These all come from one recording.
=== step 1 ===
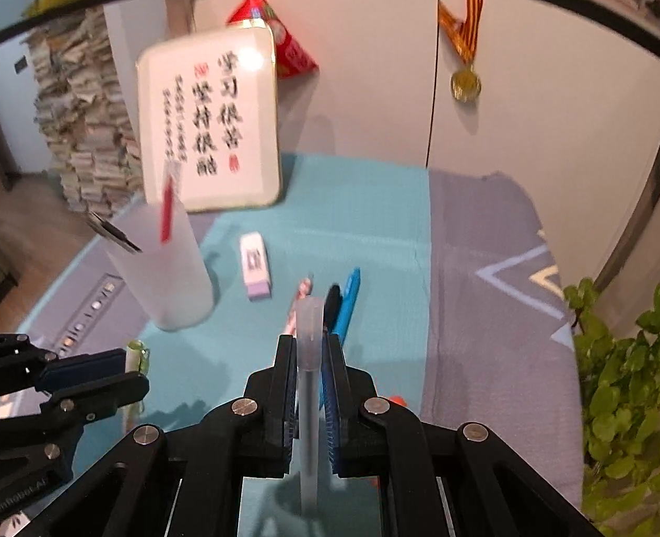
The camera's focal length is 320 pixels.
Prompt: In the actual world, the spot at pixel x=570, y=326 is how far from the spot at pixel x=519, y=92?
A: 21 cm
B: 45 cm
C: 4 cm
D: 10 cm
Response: B

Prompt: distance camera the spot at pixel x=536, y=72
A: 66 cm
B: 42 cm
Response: B

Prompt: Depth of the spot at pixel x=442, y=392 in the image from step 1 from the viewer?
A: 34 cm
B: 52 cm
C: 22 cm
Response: C

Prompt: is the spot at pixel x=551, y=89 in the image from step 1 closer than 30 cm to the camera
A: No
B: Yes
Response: A

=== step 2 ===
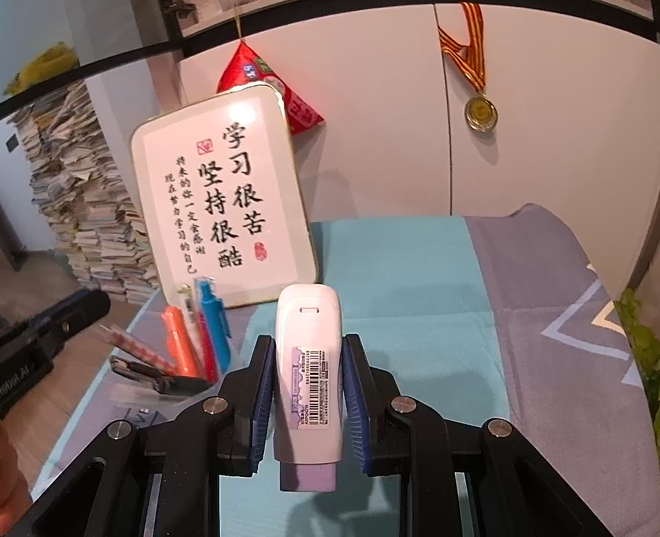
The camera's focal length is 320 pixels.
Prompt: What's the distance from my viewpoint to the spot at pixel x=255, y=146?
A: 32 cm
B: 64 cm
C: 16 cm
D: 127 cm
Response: A

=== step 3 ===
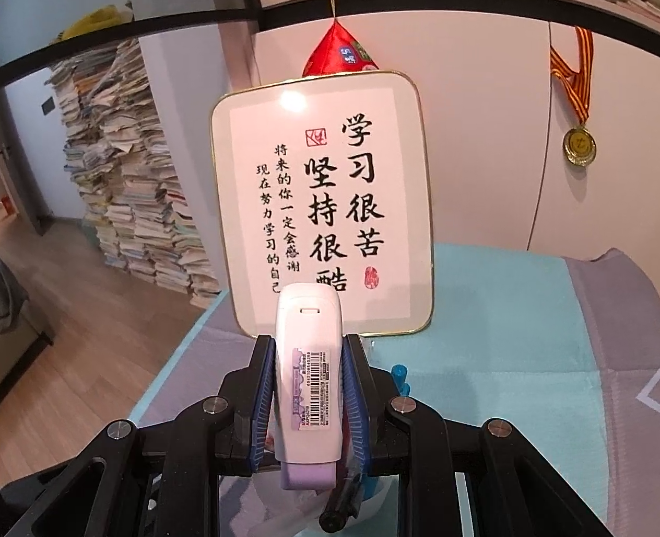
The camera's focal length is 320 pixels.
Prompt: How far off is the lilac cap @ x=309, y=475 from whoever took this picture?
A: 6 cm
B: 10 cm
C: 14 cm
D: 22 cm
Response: B

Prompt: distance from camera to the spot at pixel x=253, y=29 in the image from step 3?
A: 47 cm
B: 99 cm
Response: A

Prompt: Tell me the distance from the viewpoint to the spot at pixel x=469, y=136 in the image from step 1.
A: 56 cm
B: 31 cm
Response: A

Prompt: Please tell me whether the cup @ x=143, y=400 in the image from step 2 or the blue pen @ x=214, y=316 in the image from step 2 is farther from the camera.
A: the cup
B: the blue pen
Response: A

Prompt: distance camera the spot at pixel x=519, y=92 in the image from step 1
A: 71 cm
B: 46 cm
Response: B

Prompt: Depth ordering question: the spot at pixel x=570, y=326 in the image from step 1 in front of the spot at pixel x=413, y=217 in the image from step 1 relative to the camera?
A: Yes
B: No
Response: A

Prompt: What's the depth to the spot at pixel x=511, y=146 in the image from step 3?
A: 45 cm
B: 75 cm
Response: A

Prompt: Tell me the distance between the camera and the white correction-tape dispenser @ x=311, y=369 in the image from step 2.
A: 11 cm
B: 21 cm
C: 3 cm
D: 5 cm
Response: A

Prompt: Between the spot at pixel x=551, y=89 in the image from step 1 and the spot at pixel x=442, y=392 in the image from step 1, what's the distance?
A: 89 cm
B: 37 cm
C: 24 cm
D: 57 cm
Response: D

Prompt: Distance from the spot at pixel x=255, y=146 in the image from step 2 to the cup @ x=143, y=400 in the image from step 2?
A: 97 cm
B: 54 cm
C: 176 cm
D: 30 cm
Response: D

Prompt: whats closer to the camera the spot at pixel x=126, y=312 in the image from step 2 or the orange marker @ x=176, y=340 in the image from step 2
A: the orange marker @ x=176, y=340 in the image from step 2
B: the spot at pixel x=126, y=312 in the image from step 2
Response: A

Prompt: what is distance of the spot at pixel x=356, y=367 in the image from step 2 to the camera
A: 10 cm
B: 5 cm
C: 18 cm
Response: A

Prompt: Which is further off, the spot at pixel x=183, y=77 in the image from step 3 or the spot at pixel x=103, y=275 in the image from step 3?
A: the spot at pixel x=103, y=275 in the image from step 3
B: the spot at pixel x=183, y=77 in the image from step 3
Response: A

